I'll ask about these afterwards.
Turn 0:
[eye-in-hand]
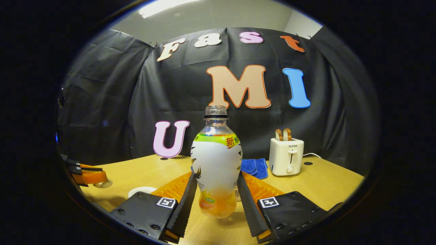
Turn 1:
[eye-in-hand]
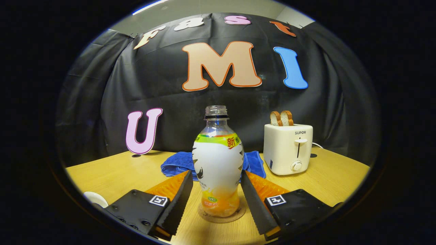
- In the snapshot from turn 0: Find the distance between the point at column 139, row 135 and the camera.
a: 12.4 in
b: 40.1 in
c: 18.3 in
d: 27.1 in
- d
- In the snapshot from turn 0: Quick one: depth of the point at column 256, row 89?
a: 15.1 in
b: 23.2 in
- b
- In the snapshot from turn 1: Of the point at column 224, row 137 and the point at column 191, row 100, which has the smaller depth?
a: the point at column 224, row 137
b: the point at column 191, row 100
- a
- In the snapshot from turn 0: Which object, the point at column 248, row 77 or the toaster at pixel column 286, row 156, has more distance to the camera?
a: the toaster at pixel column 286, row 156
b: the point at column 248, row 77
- b
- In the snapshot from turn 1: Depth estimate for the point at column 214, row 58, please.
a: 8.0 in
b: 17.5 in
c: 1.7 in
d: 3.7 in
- b
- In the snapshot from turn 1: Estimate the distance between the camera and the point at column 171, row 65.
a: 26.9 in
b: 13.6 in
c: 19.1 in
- c
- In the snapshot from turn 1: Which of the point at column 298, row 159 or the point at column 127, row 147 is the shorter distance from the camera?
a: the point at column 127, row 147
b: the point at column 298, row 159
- b
